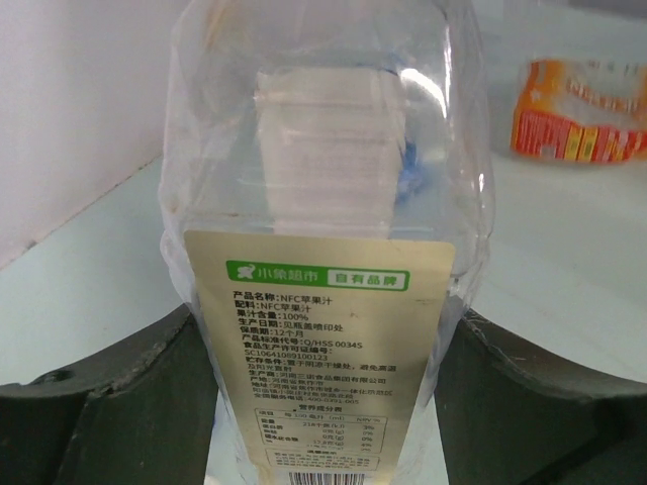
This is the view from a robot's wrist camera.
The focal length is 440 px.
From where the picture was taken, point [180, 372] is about 94 mm away.
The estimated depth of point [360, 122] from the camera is 85 mm.
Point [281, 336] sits 100 mm from the camera.
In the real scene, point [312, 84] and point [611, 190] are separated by 418 mm, point to point.
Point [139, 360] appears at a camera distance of 85 mm.
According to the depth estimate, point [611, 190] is 400 mm from the camera.
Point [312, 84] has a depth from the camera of 86 mm.
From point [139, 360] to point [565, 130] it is 417 mm.
